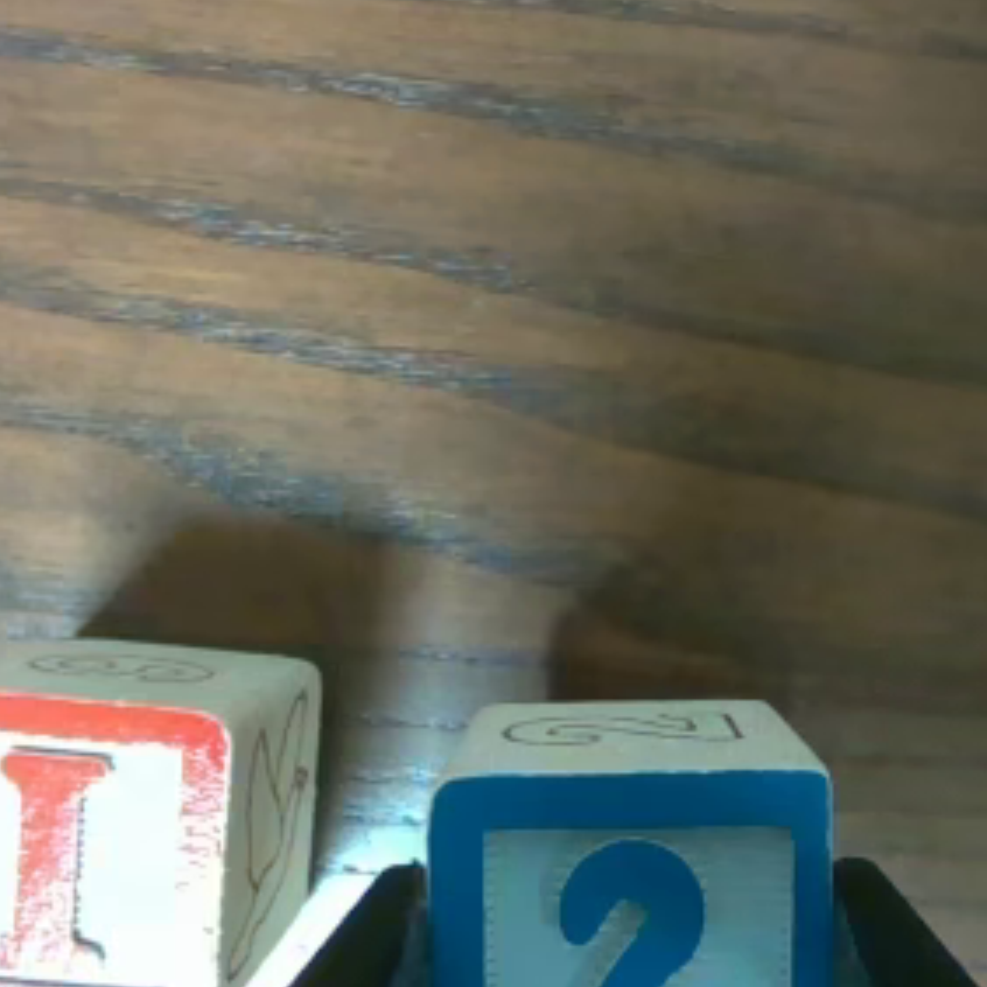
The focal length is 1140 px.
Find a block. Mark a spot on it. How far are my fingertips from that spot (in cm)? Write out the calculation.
Where the fingertips would meet: at (609, 958), depth: about 9.5 cm
Block: at (628, 813), depth: about 8.1 cm
Forward = object depth - fingertip depth = 8.1 - 9.5 = -1.4 cm
Right of the fingertips: about 0.1 cm
Down from the fingertips: about -1.5 cm
Total distance = sqrt(forward^2 + right^2 + down^2) = sqrt((-1.4)^2 + 0.1^2 + (-1.5)^2) = 2.1 cm
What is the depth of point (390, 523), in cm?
12.7
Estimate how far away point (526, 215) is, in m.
0.125
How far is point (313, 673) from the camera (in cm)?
12.5
